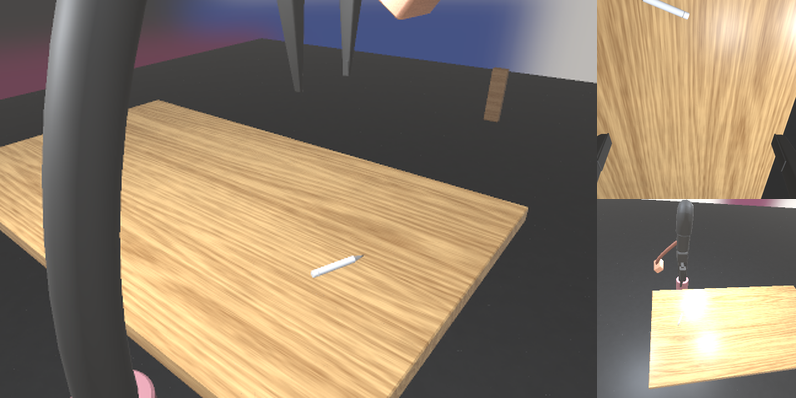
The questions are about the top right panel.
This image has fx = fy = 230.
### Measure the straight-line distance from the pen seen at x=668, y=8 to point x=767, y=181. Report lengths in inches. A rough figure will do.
Around 78 inches.

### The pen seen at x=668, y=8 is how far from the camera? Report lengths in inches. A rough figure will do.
Around 13 inches.

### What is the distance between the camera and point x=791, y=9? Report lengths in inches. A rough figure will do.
Around 14 inches.

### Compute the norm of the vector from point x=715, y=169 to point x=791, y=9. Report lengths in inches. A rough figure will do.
Around 16 inches.

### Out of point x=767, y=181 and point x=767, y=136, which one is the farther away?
Point x=767, y=181.

